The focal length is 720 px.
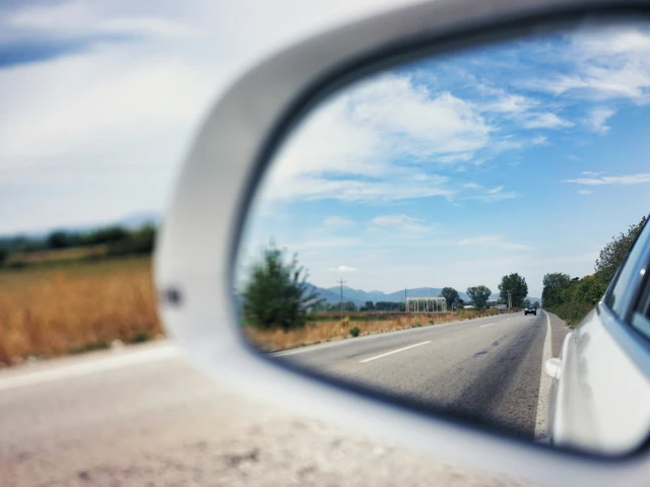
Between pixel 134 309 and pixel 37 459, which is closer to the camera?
pixel 37 459

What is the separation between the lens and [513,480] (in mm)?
3482

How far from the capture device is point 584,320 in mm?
1732

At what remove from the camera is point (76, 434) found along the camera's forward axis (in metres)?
5.11

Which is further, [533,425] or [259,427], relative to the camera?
[259,427]

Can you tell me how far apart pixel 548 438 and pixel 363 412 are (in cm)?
44

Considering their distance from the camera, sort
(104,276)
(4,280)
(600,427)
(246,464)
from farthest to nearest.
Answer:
(4,280), (104,276), (246,464), (600,427)

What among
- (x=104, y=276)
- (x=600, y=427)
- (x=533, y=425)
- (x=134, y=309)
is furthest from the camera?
(x=104, y=276)

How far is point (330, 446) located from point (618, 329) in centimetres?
281

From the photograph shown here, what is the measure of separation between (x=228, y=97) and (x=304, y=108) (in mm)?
298

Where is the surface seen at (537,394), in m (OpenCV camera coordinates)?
(0.47, 0.33, 1.61)

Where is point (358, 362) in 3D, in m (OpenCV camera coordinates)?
(0.08, 0.30, 1.79)

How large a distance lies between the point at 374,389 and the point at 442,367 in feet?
0.84

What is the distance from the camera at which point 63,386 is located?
7.01 metres

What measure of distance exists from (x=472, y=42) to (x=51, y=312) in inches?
465

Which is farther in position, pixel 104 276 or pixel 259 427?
pixel 104 276

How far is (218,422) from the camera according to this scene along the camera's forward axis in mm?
5117

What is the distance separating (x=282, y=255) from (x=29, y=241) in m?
33.7

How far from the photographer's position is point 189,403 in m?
5.79

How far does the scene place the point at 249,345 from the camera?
6.91 feet

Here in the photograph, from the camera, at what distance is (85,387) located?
269 inches

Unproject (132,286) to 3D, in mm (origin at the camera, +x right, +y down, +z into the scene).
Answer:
(-3907, 876, 14556)

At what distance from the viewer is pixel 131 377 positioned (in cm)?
709
